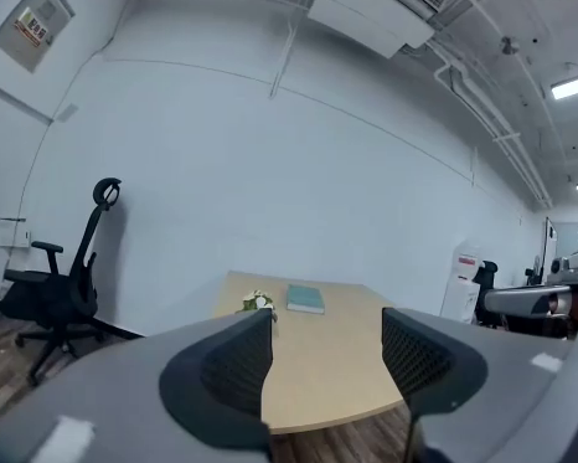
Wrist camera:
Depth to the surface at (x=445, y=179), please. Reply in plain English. About 5.0 feet.
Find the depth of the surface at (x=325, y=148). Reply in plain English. 4.2 feet.
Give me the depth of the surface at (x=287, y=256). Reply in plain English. 4.2 feet, roughly.
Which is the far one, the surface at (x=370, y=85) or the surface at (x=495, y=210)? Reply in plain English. It's the surface at (x=495, y=210).
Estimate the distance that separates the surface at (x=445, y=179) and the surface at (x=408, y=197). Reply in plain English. approx 2.2 feet
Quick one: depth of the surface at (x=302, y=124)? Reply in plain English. I'd estimate 4.1 feet.
